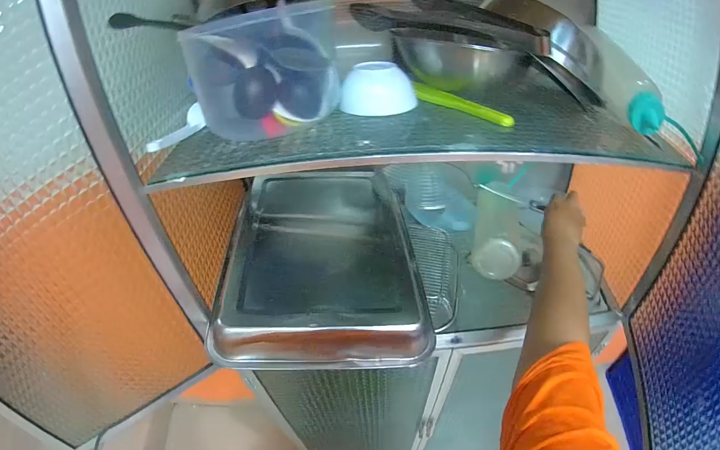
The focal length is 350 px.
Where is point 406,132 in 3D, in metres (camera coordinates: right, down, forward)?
(0.046, -0.090, 0.327)

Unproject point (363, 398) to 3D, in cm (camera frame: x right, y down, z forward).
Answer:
(2.0, 54.7, 100.2)

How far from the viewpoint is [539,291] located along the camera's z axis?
0.400 m

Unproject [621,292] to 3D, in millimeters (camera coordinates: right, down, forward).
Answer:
(657, 140, 664)

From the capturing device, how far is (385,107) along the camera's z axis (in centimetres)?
37.2

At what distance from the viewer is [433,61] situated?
38.4 cm

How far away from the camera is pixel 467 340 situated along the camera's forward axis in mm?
482

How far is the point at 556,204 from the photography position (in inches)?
19.27

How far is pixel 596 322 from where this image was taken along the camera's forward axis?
49.6 centimetres

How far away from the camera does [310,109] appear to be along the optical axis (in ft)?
1.111

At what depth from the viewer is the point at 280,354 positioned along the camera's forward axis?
0.369 metres

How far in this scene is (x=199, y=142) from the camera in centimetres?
36.7

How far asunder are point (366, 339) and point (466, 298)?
24.0 cm

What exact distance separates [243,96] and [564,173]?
67.2 centimetres

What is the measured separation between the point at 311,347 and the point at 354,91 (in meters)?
0.294
